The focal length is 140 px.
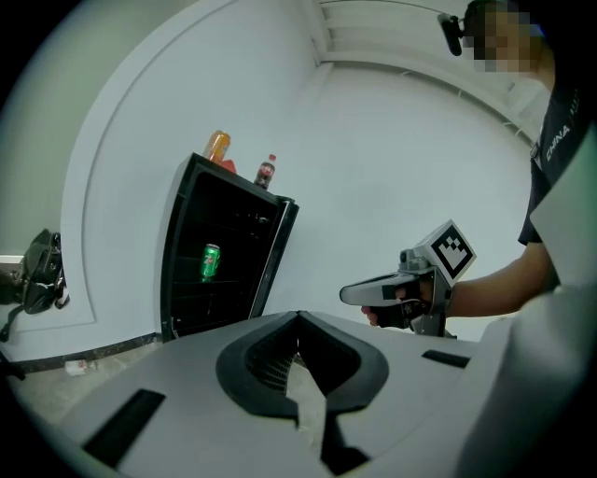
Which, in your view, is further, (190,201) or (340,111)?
(340,111)

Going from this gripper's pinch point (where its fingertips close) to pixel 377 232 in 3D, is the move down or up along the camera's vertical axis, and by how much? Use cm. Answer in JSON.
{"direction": "up", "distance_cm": 8.8}

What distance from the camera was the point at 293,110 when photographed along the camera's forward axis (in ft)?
3.101

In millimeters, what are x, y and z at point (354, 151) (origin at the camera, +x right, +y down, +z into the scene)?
(351, -562, 785)

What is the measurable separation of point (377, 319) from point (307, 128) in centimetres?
125.6

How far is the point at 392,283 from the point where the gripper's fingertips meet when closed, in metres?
0.121

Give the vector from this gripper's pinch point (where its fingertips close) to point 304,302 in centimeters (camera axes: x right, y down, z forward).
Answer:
(2.8, 36.8, 77.3)

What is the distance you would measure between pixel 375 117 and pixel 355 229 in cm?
82.0

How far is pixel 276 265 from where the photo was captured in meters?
0.581

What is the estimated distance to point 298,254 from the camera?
918 millimetres

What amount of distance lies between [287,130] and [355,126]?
53.1cm

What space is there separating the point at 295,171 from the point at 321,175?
0.683 ft

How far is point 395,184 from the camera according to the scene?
676mm

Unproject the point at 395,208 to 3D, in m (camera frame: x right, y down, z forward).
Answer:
(0.530, -0.168, 0.675)

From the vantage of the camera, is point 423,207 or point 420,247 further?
point 423,207

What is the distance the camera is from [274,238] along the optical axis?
0.564 meters

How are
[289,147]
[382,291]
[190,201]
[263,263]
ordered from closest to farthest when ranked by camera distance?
[382,291], [190,201], [263,263], [289,147]

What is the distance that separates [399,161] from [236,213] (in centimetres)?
95.4

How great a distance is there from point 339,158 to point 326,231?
1.608 ft

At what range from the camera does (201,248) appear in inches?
23.21

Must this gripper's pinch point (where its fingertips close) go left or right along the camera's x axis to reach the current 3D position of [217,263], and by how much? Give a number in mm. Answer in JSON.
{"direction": "left", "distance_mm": 330}

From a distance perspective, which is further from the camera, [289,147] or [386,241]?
[289,147]

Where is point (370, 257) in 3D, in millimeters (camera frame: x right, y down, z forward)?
(394, 99, 724)

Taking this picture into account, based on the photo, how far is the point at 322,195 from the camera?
2.848 ft

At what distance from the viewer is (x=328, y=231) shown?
839 millimetres

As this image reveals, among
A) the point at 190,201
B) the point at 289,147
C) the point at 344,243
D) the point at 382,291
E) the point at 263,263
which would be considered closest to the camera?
the point at 382,291

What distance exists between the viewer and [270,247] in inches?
22.39
